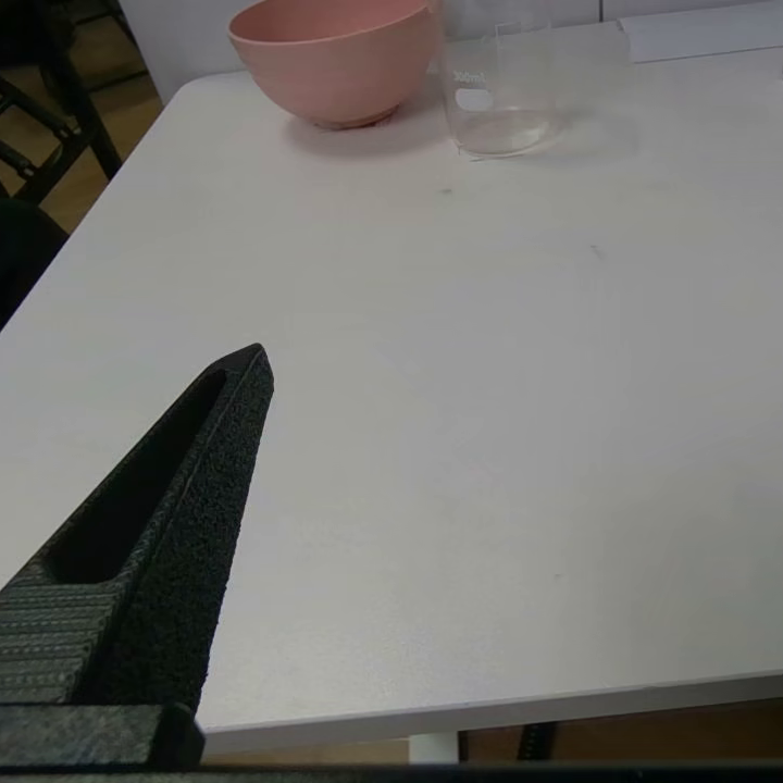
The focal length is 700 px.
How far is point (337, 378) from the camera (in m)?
0.320
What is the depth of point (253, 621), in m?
0.240
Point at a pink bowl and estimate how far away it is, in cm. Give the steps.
Position in the image: (336, 52)
Edge pixels: (245, 64), (429, 64)
Size in the image = 429 - 245 = 184 px
True size ≈ 12.3 cm
Distance from the camera = focal length × true size / size in the image = 700 × 12.3 / 184 = 46.8 cm
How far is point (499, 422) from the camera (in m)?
0.291
